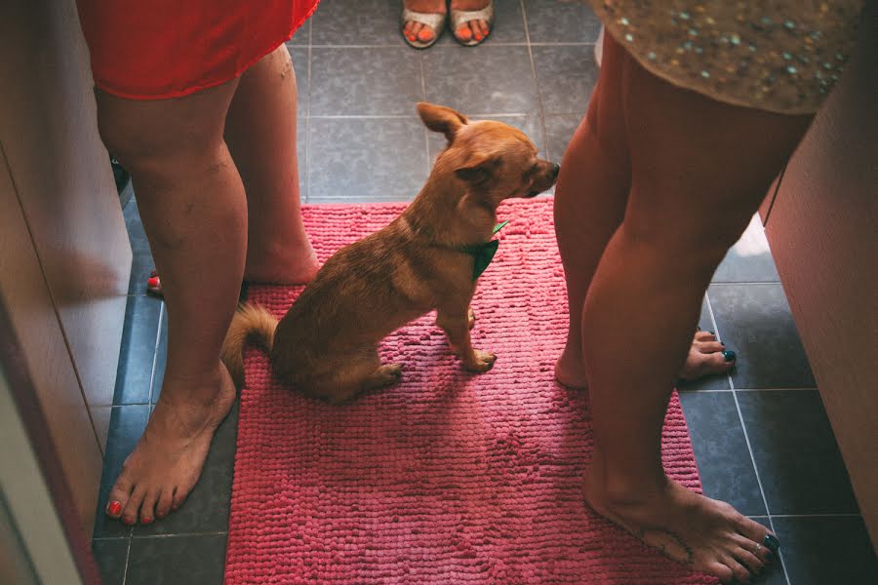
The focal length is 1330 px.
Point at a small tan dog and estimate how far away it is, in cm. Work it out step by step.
Pixel: (401, 269)
Opposite edges: (240, 386), (530, 140)
Apparent size = sqrt((530 - 240)^2 + (386 - 140)^2) = 380 px
Real size: about 42.0 cm
Depth = focal length * real size / apparent size = 1330 * 42.0 / 380 = 147.0 cm
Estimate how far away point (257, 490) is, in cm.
149.0
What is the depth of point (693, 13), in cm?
103.1
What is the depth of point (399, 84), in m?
2.010
